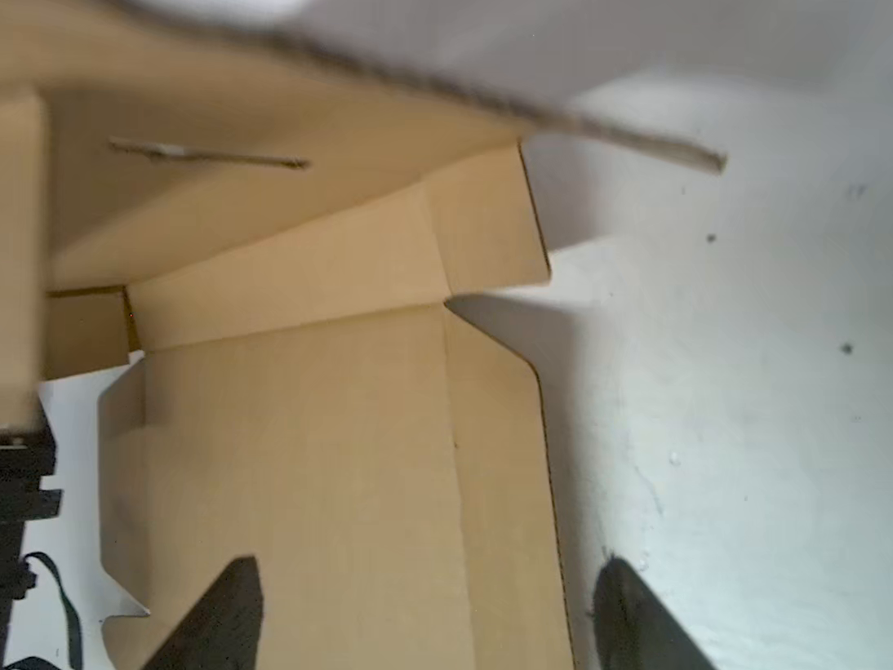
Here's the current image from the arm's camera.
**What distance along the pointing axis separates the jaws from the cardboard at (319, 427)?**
13.7 cm

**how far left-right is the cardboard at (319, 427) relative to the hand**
left by 5.1 cm

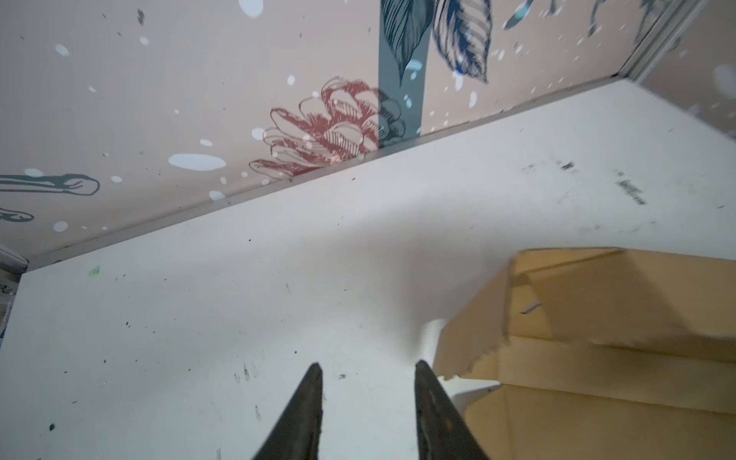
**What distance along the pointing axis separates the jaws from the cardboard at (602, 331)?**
2.5 cm

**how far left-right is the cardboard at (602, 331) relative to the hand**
right by 11.1 cm

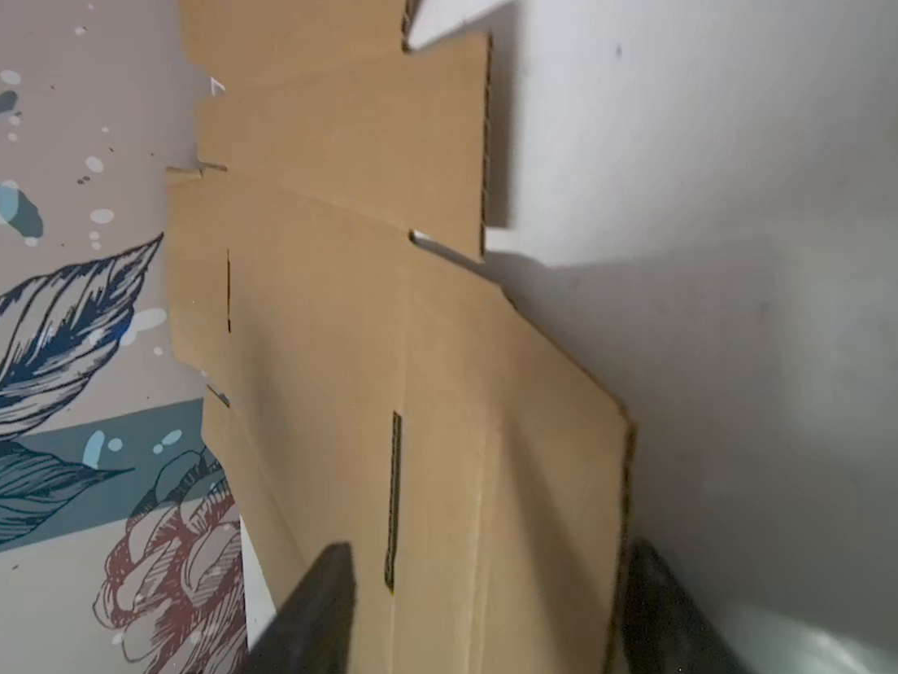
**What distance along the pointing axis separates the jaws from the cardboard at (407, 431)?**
6.4 cm

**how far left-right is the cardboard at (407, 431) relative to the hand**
left by 2.5 cm

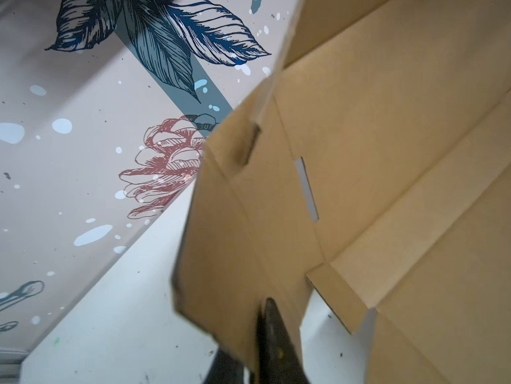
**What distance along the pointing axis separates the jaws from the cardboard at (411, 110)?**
11.7 cm

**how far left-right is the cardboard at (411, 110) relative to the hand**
right by 12.5 cm

